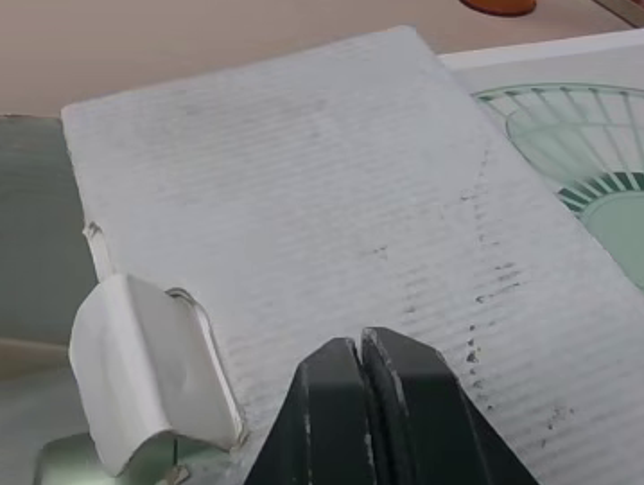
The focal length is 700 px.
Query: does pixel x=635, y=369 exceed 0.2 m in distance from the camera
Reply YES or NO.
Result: NO
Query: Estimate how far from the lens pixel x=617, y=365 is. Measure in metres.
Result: Maybe 0.105 m.
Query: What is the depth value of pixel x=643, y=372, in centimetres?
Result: Somewhere near 10.4 cm.
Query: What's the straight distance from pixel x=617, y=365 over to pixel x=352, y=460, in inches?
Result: My estimate is 2.2 in.
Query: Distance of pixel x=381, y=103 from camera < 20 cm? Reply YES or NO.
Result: YES
